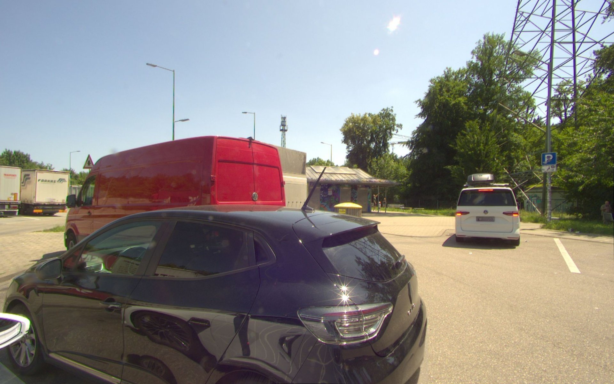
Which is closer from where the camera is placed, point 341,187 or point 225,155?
point 225,155

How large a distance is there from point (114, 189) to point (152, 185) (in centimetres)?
161

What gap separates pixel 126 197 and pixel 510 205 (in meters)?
10.5

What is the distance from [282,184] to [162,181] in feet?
7.17

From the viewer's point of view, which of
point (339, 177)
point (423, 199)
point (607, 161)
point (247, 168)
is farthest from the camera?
point (423, 199)

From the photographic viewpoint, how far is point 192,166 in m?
5.18

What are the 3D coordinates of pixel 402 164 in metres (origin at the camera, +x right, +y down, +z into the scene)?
(20.20, -6.83, 66.73)

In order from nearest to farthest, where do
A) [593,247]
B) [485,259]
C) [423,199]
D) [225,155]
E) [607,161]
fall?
[225,155]
[485,259]
[593,247]
[607,161]
[423,199]

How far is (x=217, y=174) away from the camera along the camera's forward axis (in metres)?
4.97

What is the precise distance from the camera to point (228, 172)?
513cm

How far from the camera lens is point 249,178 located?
5.48 meters

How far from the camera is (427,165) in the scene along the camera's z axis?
164 ft

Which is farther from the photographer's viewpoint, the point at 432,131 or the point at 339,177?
the point at 432,131

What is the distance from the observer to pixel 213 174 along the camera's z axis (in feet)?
16.1

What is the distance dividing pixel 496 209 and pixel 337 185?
20251mm

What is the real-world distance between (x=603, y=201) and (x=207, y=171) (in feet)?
102

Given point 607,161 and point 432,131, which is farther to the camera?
point 432,131

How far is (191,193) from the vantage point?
5.12 metres

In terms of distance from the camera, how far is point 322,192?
29.5 m

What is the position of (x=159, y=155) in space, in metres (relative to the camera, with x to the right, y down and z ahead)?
(-2.73, -0.76, 5.79)

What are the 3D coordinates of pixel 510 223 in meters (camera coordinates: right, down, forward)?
(6.25, 0.76, 9.67)

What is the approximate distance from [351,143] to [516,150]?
2783cm

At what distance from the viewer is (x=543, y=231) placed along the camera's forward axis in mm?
14484
